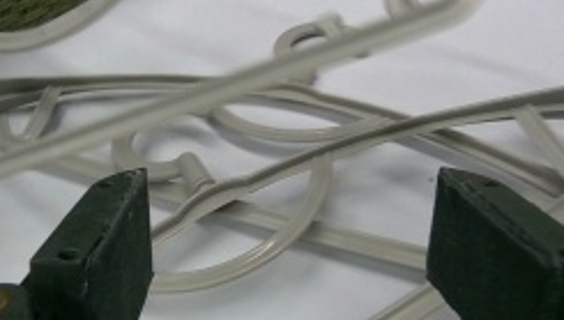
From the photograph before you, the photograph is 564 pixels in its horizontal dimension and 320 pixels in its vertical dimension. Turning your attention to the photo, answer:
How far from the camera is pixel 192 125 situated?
0.991 ft

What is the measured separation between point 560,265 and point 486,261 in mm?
16

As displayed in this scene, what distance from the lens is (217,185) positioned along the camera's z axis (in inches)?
9.97

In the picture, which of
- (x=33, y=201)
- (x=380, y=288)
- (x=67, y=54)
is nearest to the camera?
(x=380, y=288)

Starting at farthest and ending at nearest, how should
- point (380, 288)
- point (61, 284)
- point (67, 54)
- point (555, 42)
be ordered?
point (67, 54) → point (555, 42) → point (380, 288) → point (61, 284)

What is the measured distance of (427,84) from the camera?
315mm

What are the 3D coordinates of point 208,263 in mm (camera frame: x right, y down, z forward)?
(-35, 49, 231)

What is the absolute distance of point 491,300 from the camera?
0.084 metres

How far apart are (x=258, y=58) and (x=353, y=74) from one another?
6.7 cm

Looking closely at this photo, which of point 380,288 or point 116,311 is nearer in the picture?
point 116,311

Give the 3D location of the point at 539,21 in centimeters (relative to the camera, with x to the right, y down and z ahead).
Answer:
(17.5, -9.4, 35.4)

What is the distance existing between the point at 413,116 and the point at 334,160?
57 mm

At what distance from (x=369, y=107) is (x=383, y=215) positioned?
7.6 cm

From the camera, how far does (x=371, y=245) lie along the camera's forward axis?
22.9 centimetres

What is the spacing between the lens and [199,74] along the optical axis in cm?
33.9

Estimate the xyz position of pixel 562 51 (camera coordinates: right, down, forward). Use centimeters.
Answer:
(17.6, -6.8, 32.8)

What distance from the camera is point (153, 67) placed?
35.0cm

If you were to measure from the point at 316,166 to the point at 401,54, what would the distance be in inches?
4.80

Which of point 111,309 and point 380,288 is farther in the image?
point 380,288

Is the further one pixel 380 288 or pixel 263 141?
pixel 263 141

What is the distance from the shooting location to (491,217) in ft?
0.282

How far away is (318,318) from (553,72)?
0.218 meters

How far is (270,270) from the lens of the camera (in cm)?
22.6
